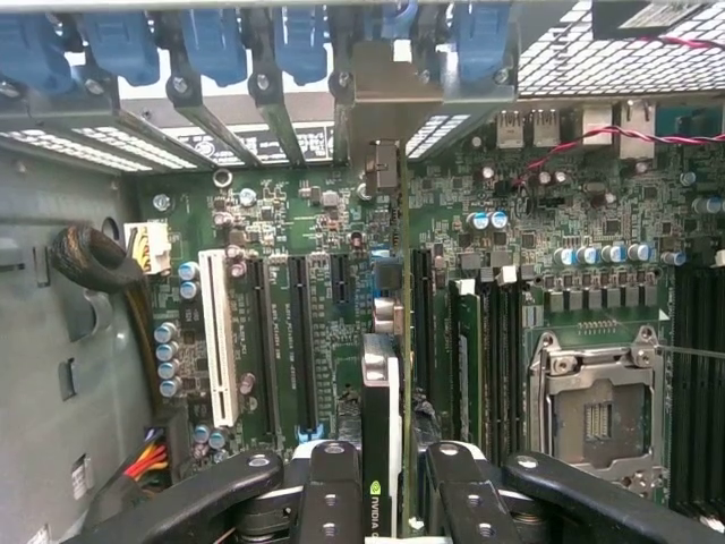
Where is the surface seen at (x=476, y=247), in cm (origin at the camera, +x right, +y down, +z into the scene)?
(5.9, -1.5, 22.9)

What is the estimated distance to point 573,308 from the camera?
22.9cm

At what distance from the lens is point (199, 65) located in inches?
3.92

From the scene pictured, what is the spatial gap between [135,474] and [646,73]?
0.254 metres

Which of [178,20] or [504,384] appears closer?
[178,20]

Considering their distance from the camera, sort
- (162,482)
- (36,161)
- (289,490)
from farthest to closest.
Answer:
(162,482) > (36,161) > (289,490)

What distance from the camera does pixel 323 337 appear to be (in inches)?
9.02

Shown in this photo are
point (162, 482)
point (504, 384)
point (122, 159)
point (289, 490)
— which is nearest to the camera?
point (289, 490)

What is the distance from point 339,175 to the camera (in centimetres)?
22.1

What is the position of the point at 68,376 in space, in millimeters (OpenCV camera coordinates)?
(-110, 37, 165)

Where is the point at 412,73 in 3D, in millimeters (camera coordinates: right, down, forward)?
(13, -52, 113)

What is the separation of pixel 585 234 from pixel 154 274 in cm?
22.1

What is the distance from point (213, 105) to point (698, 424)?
290mm

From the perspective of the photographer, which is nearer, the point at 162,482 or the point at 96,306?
the point at 96,306

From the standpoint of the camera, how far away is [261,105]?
114 mm

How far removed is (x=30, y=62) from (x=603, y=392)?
0.890 ft

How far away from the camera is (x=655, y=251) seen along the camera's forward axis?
236 mm

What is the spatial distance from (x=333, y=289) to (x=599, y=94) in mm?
147

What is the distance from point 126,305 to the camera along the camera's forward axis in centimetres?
21.1

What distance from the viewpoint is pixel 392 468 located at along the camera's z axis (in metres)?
0.132

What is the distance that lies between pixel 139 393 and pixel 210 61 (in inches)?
6.88

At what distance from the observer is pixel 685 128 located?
22.7cm
